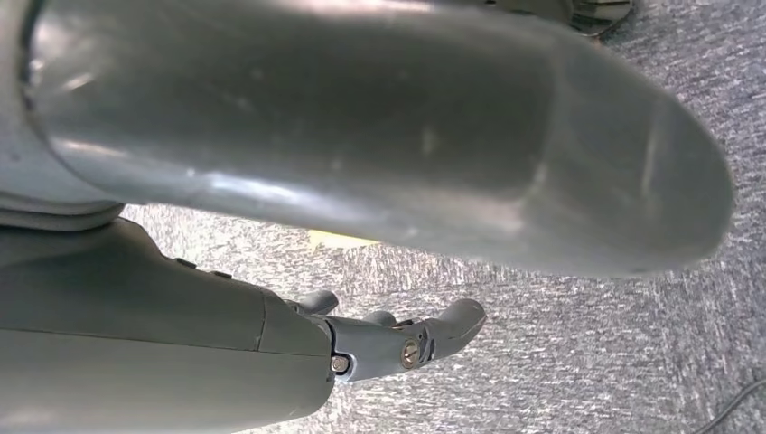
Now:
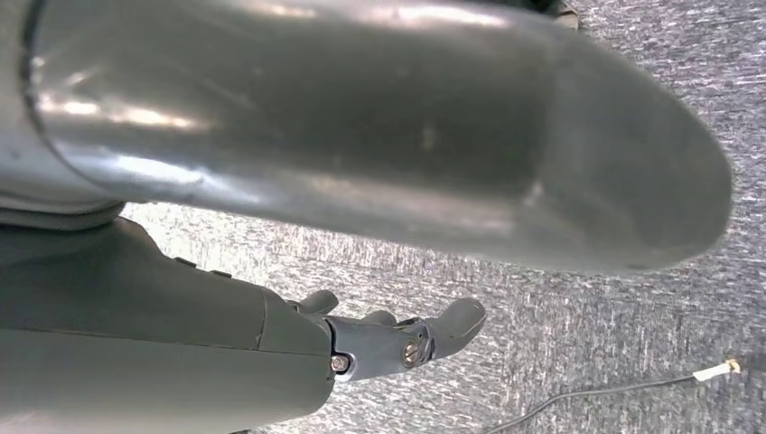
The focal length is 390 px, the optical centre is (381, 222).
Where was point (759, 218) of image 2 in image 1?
out of view
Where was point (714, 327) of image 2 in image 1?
out of view
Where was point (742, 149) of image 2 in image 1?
out of view
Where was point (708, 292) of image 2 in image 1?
out of view
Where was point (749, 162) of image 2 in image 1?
out of view
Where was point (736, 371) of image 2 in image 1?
out of view
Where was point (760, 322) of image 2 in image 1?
out of view
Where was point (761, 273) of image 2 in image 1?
out of view
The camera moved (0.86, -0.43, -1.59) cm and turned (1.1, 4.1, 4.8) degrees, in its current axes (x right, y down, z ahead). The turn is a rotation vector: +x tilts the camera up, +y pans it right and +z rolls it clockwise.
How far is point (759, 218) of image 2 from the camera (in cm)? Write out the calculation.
In image 1: out of view, so can't triangulate
Depth ~ 43.4 cm
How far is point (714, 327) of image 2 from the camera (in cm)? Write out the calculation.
In image 1: out of view, so can't triangulate
Depth ~ 44.9 cm
